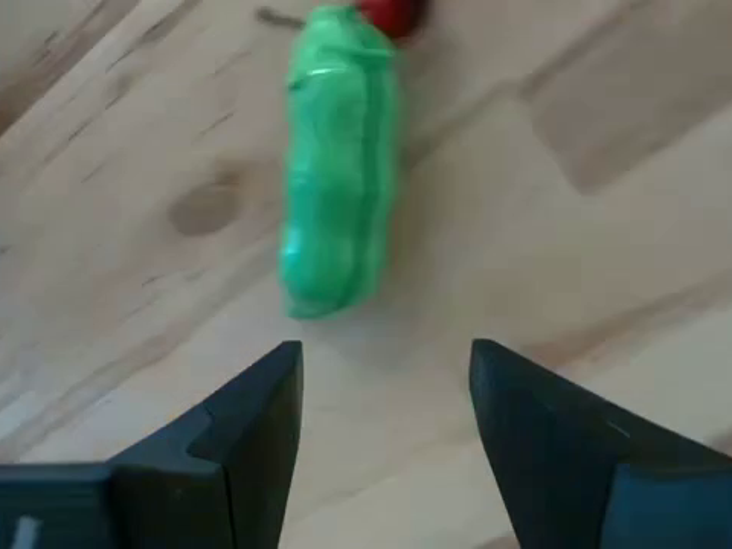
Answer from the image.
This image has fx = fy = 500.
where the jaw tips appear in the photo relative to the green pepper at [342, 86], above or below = Below.
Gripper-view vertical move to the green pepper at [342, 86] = Up.
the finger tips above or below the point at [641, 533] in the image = Above.
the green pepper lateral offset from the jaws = Left by 1.0 cm.
